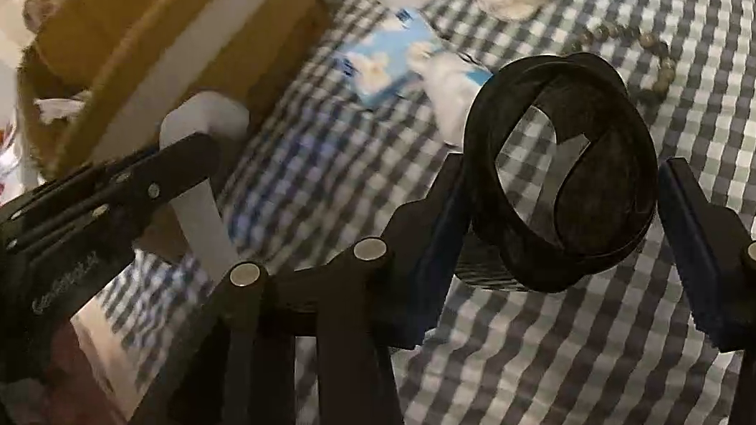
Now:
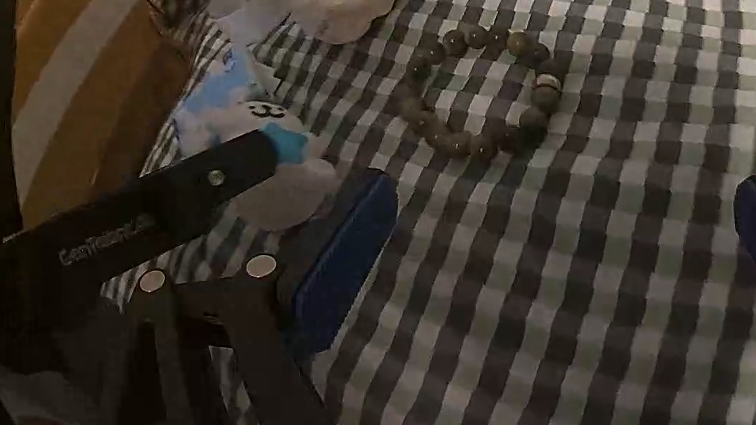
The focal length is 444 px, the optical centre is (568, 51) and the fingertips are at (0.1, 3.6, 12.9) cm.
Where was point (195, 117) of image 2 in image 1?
[368, 59]
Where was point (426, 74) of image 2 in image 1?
[580, 51]
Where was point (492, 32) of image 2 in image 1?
[628, 29]
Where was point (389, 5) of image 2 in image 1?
out of view
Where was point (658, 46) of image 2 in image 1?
[735, 52]
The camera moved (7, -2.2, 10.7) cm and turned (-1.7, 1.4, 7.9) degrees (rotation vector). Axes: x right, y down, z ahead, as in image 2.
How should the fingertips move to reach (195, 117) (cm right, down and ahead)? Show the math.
Same point in image 1: (368, 59)
Lens distortion: too large to triangulate
Estimated depth: about 18.7 cm
Right of the camera: about -21.7 cm
Down from the camera: about 3.8 cm
From the fingertips = (right, down, depth) - fingertips = (-21.7, 3.8, 18.7) - (0.1, 3.6, 12.9) = (-21.8, 0.2, 5.8) cm
If I closed now, would that point be between the fingertips? no
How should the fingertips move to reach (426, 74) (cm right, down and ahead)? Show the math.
Same point in image 1: (580, 51)
Lens distortion: small
Corrected for the turn = (580, 51) rotated by (1.7, -1.4, -7.9) degrees = (568, 37)
Parallax in x = 568 - 426 = 142 px
Pixels from centre = 568 - 568 = 0 px
Depth = (focal length * move right - pixels from centre * move ahead) / parallax = (444 * 7 - 0 * 10.7) / 142 = (3108 - 0) / 142 = 3108 / 142 = 21.9 cm
Right of the camera: about -7.3 cm
Down from the camera: about 1.2 cm
From the fingertips = (right, down, depth) - fingertips = (-7.3, 1.2, 21.9) - (0.1, 3.6, 12.9) = (-7.4, -2.4, 9.0) cm
If I closed now, would that point be between the fingertips? no
